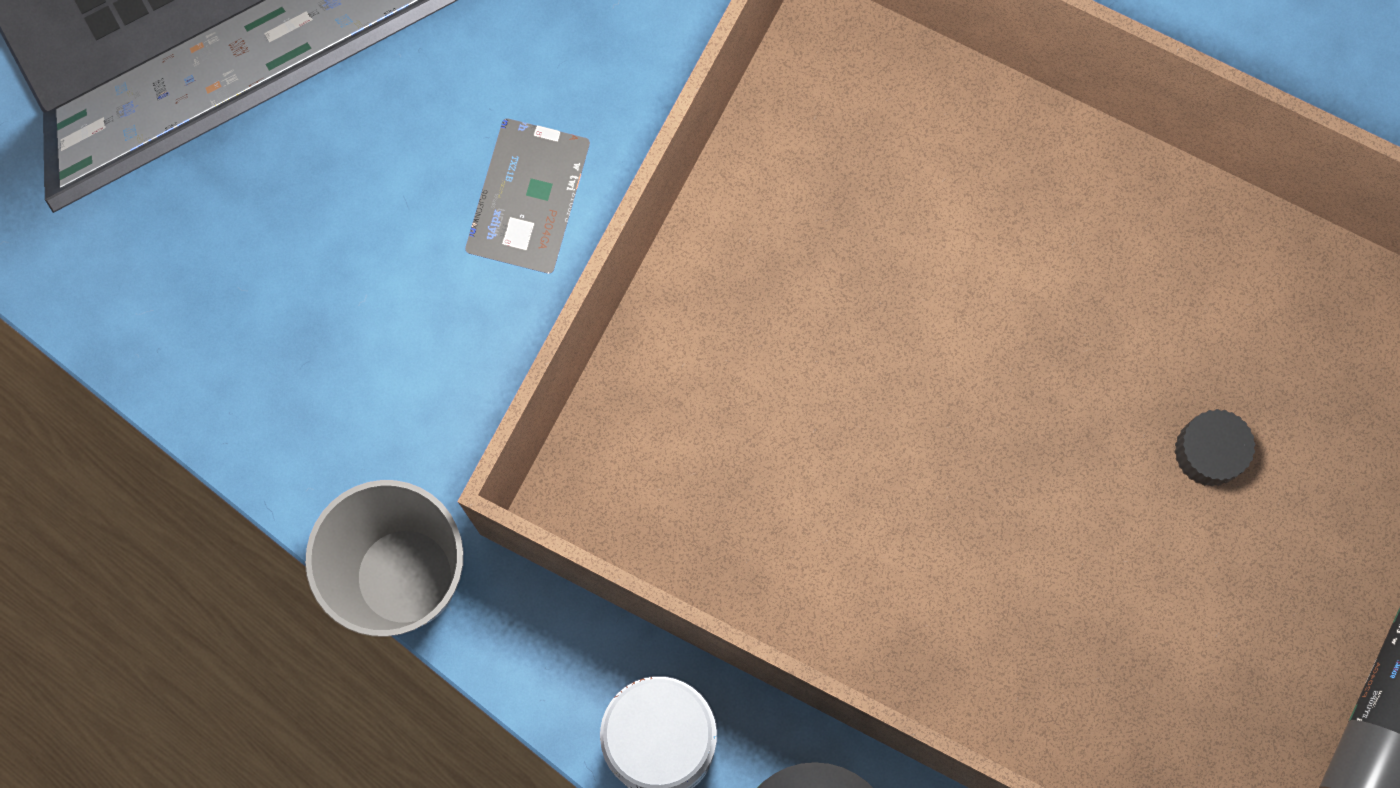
1. Can the hand, opened 10 cm, get around the cap?
Yes.
2. Can the hand, opened 4 cm, get around the card?
No.
3. Work out how long the card is.
9 cm.
4. What depth would a depth sensor at the camera report for the jar?
108 cm.
5. Can you tell how far the cup is from the camera?
121 cm.
